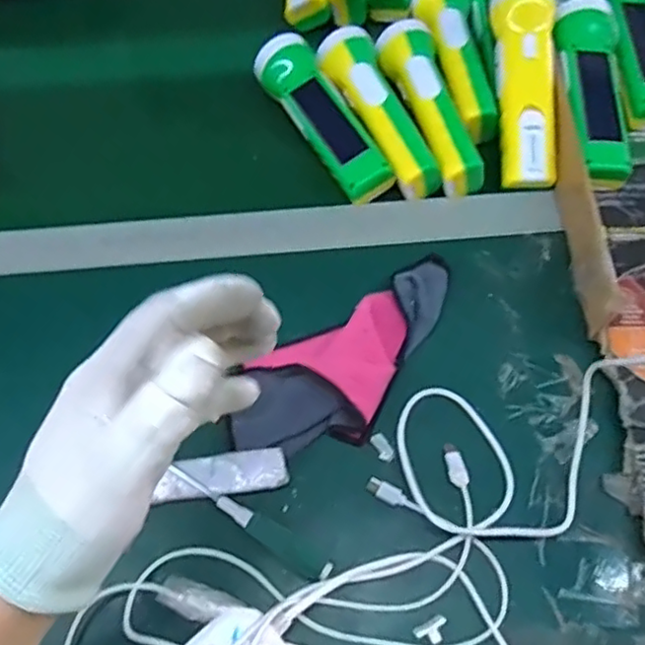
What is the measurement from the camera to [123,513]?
0.800 ft

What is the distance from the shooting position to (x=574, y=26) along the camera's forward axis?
54.5 cm

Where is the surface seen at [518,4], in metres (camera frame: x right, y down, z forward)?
(0.162, -0.263, 0.533)

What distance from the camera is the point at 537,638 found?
1.261 ft

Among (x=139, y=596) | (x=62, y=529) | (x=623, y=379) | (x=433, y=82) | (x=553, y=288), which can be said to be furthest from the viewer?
(x=433, y=82)

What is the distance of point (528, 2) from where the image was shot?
53.1 centimetres

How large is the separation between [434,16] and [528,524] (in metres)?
0.45

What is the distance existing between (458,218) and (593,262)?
0.11 meters

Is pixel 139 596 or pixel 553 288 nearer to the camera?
pixel 139 596

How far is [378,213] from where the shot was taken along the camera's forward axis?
0.53 m

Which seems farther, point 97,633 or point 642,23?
point 642,23

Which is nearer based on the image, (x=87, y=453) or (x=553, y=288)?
(x=87, y=453)

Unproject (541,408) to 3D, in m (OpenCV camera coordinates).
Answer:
(0.153, 0.060, 0.450)

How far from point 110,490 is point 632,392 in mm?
355

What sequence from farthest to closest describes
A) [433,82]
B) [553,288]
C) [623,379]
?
[433,82] > [553,288] > [623,379]

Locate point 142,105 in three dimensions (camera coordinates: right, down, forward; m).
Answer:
(-0.211, -0.255, 0.755)

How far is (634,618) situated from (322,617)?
0.19 meters

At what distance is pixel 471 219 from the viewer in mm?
523

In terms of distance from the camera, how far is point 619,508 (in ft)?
1.37

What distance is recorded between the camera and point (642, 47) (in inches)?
21.83

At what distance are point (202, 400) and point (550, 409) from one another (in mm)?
295

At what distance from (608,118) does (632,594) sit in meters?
0.35

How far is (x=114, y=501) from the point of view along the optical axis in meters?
0.24
